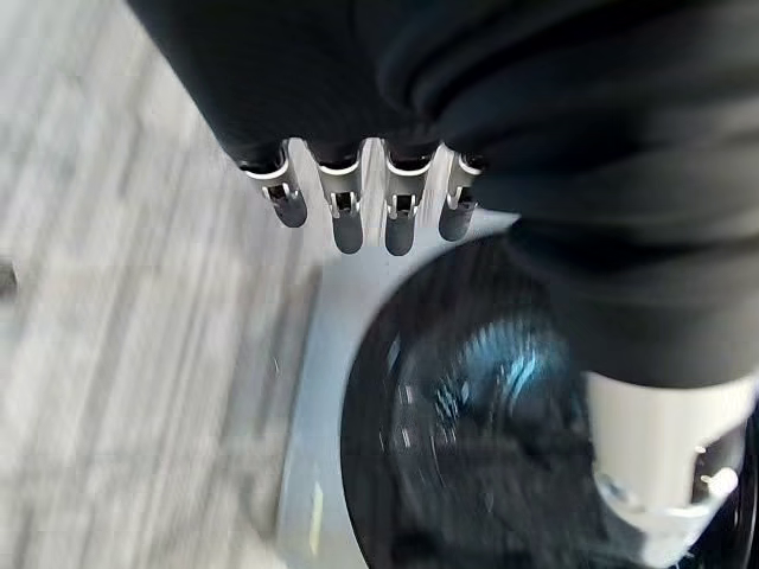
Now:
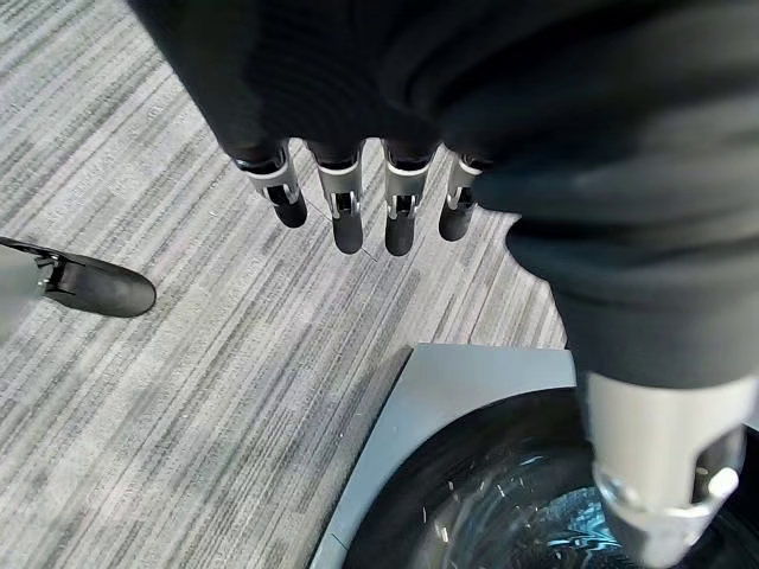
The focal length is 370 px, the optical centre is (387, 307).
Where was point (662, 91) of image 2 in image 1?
on the gripper
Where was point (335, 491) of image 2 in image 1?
[287, 412]
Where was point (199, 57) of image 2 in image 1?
on the gripper
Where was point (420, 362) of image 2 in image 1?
[332, 278]
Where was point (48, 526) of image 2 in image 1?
[3, 525]
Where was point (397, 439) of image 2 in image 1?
[326, 347]
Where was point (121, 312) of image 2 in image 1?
out of view
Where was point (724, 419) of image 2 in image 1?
on the gripper
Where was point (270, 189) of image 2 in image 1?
on the gripper
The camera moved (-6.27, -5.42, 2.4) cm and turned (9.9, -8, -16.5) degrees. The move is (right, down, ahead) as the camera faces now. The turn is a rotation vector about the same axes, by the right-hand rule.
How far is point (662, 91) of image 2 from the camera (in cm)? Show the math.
Same point in image 1: it moves with the camera, so can't triangulate
Depth ≈ 4.0 cm
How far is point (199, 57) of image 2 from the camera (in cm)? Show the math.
Same point in image 1: it moves with the camera, so can't triangulate
Depth ≈ 6.3 cm
